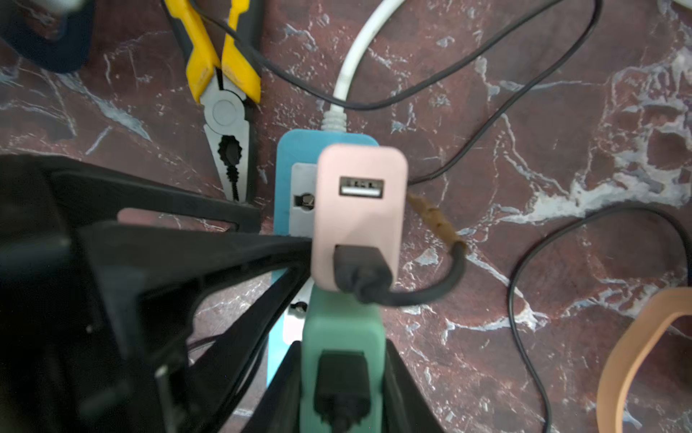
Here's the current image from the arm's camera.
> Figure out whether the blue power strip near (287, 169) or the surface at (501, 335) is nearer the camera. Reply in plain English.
The blue power strip near (287, 169), it seems.
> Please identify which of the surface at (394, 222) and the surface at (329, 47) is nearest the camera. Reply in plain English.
The surface at (394, 222) is nearer the lens.
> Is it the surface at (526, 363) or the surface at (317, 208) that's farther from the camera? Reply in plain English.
the surface at (526, 363)
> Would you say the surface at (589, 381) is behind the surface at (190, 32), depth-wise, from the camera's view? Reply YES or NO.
YES
